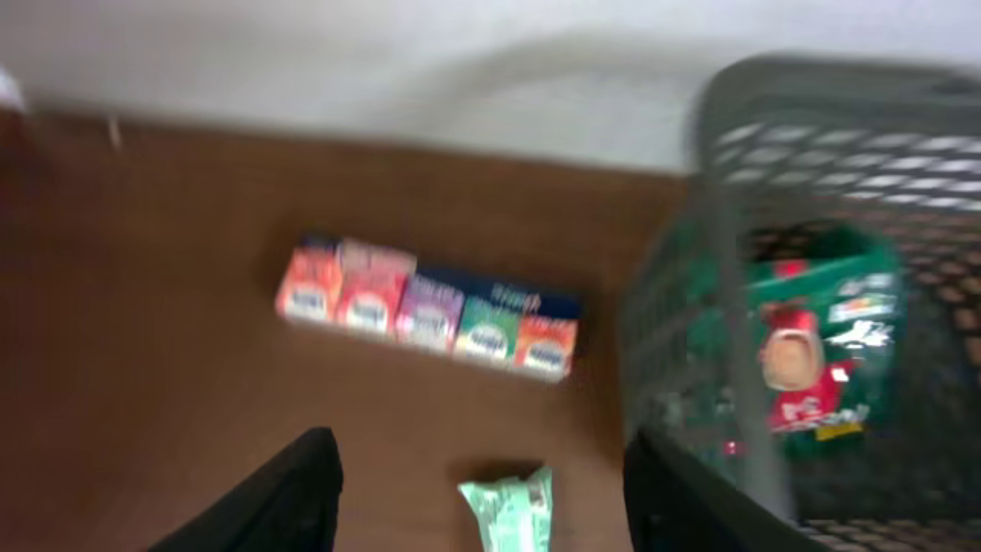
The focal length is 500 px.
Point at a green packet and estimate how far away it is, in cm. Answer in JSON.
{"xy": [509, 503], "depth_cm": 41.2}
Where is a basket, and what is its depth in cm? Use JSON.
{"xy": [839, 140], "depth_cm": 32.3}
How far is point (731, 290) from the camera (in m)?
0.237
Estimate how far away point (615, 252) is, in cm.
54.0
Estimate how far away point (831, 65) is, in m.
0.288
